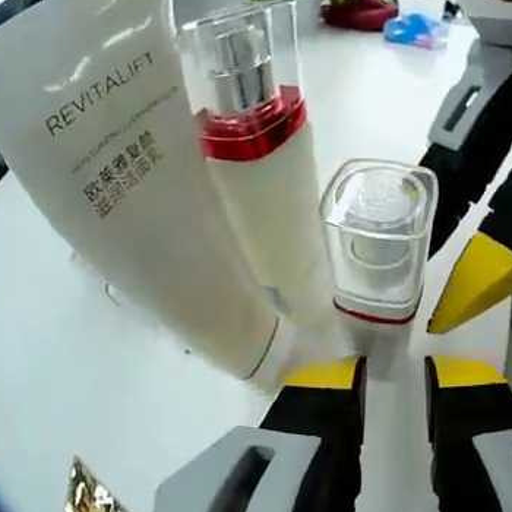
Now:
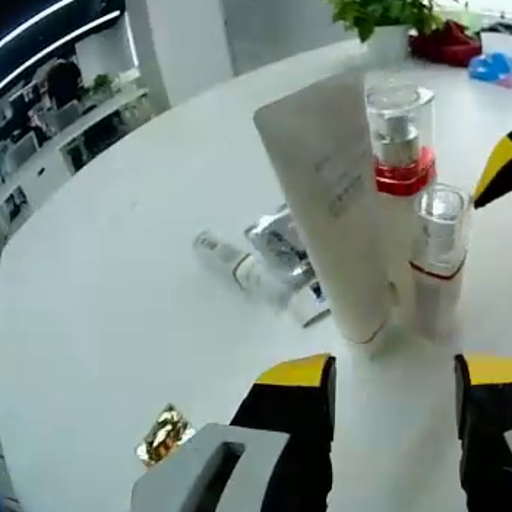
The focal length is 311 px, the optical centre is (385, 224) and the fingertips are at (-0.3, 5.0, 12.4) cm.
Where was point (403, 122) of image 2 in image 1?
[246, 41]
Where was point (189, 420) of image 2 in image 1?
[96, 476]
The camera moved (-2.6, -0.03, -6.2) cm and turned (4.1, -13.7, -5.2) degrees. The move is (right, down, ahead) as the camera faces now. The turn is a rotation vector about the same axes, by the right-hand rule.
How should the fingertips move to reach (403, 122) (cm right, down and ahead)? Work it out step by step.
In image 1: (246, 41)
Lens distortion: too large to triangulate
Estimated depth: about 14.4 cm
Right of the camera: about 0.8 cm
Down from the camera: about -4.9 cm
Offset = (right, down, depth) - fingertips = (0.8, -4.9, 14.4) - (-0.3, 5.0, 12.4) = (1.1, -9.9, 2.0) cm
If I closed now, would that point be between the fingertips? no
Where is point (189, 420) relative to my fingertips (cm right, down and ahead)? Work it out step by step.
In image 1: (96, 476)
Lens distortion: too large to triangulate
Estimated depth: about 16.8 cm
Right of the camera: about -15.3 cm
Down from the camera: about 15.2 cm
Offset = (right, down, depth) - fingertips = (-15.3, 15.2, 16.8) - (-0.3, 5.0, 12.4) = (-15.0, 10.2, 4.4) cm
If I closed now, would that point be between the fingertips? no
